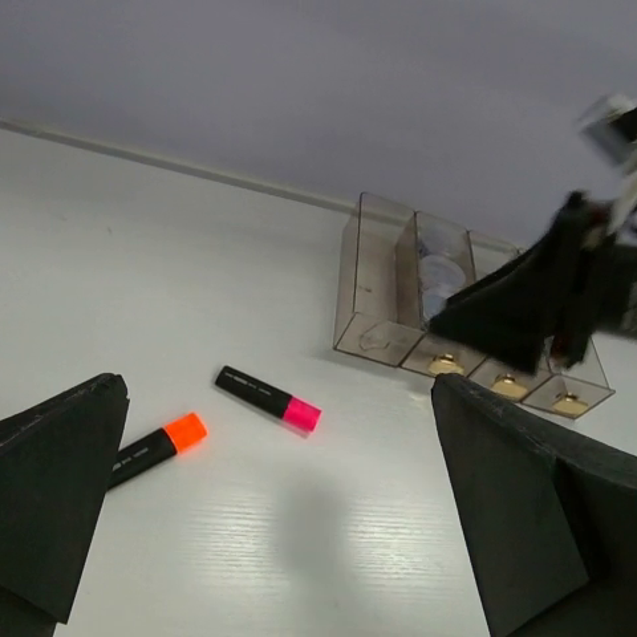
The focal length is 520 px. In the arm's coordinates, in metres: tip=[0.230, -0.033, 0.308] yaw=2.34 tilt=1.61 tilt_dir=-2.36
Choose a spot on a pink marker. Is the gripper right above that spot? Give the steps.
Pink marker: at (278, 404)
Spot straight below the gripper: (165, 617)
Offset right in the picture ≈ 0.073 m
Offset up in the picture ≈ 0.181 m
Picture right, in the arm's axes = (cos(yaw), sin(yaw)) = (cos(2.34), sin(2.34)) = (-0.696, 0.718)
Picture up, in the arm's axes = (-sin(yaw), cos(yaw)) = (-0.718, -0.696)
Move = offset right × picture right + offset up × picture up = 0.073 × (-0.696, 0.718) + 0.181 × (-0.718, -0.696) = (-0.181, -0.074) m
New position = tip + move = (0.230, -0.033) + (-0.181, -0.074) = (0.049, -0.107) m
Length of the move = √((-0.181)² + (-0.074)²) = 0.196 m
Lined up (within 0.02 m)? 0.196 ≥ 0.02, so no
